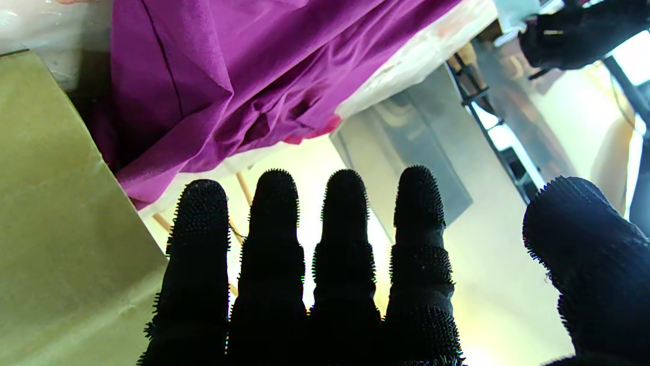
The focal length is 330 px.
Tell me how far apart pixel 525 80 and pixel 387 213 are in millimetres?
1358

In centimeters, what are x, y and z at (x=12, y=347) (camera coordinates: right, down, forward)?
(-10.4, 5.5, 11.3)

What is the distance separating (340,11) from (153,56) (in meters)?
0.14

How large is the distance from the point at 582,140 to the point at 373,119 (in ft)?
5.00

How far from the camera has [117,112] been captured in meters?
0.18

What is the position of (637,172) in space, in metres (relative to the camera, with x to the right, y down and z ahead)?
(1.882, -0.061, 1.865)

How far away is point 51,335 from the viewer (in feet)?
0.39

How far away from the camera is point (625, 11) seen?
0.35m

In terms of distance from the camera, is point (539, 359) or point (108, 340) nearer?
point (108, 340)

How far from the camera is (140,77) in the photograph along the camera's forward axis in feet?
0.51

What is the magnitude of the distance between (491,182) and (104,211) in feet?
3.56

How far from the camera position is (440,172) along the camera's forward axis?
37.00 inches

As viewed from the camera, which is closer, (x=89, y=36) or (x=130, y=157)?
(x=89, y=36)

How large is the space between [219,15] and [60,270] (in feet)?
0.48

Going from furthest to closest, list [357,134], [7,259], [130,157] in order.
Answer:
[357,134]
[130,157]
[7,259]

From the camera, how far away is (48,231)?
12.6 centimetres

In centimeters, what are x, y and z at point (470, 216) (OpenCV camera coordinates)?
(43.2, 9.8, 95.4)

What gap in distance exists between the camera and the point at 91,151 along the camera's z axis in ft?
0.46

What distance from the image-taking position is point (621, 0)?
1.163ft

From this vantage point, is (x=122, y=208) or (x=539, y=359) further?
(x=539, y=359)

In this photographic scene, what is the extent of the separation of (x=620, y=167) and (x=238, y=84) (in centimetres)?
234.9

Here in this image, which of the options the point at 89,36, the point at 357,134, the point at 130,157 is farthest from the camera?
the point at 357,134

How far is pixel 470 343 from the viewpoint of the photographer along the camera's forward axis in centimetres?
81.3
